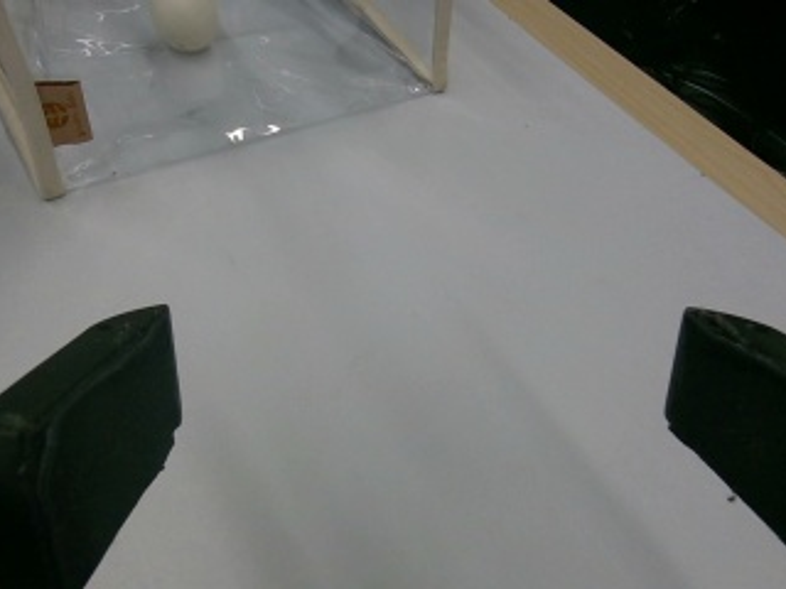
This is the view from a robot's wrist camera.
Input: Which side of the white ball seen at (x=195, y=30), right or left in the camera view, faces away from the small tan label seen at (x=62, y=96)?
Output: right
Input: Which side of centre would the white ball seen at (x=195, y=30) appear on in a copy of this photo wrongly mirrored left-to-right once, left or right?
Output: right
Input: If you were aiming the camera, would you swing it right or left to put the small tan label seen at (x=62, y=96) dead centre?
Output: left
